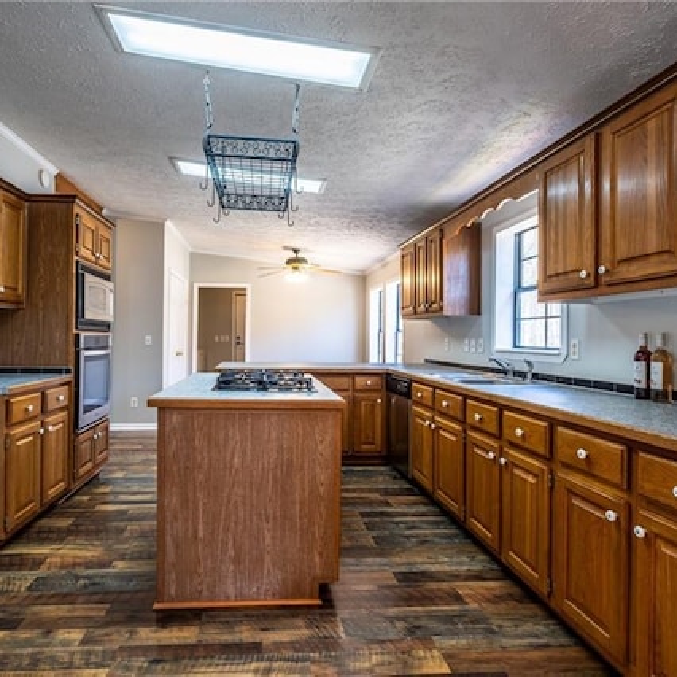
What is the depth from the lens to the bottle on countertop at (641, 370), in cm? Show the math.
Edges: (642, 332), (640, 399)
Actual size parallel to the image plane ≈ 30.8 cm
Size in pixels = √((642 - 640)² + (399 - 332)²) = 67 px
Focal length ≈ 440 px
Distance = focal length · actual size / size in pixels = 440 · 30.8 / 67 = 202.3 cm
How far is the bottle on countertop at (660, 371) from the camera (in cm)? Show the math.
Edges: (661, 332), (661, 400)
Actual size parallel to the image plane ≈ 30.4 cm
Size in pixels = 400 - 332 = 68 px
Distance = focal length · actual size / size in pixels = 440 · 30.4 / 68 = 196.7 cm
